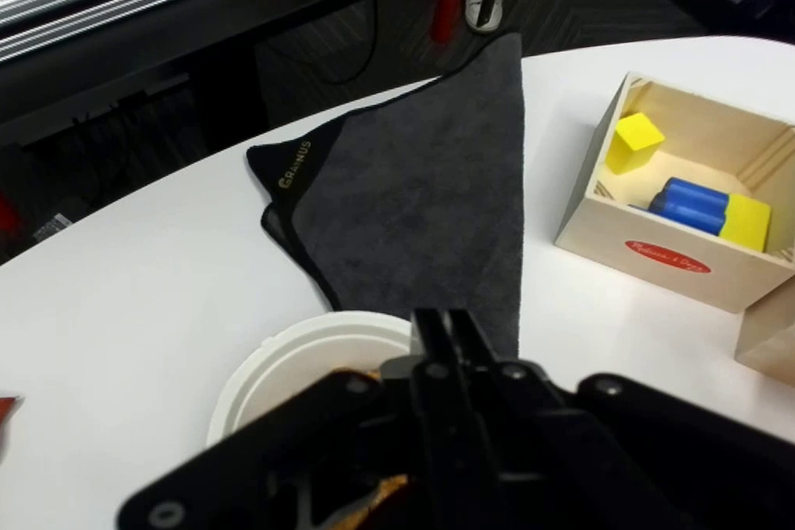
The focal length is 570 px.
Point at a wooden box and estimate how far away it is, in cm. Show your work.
Location: (734, 150)
Edge pixels: (666, 287), (726, 104)
Apparent size = sqrt((726 - 666)^2 + (287 - 104)^2) = 193 px
True size ≈ 14.4 cm
Distance from the camera = focal length * true size / apparent size = 570 * 14.4 / 193 = 42.5 cm
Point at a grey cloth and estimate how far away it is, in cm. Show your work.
Location: (395, 185)
Edge pixels: (270, 193), (522, 195)
Apparent size = sqrt((522 - 270)^2 + (195 - 193)^2) = 252 px
True size ≈ 19.0 cm
Distance from the camera = focal length * true size / apparent size = 570 * 19.0 / 252 = 43.0 cm
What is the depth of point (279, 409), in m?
0.113
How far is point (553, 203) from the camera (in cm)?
44.6
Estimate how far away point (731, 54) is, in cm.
52.7
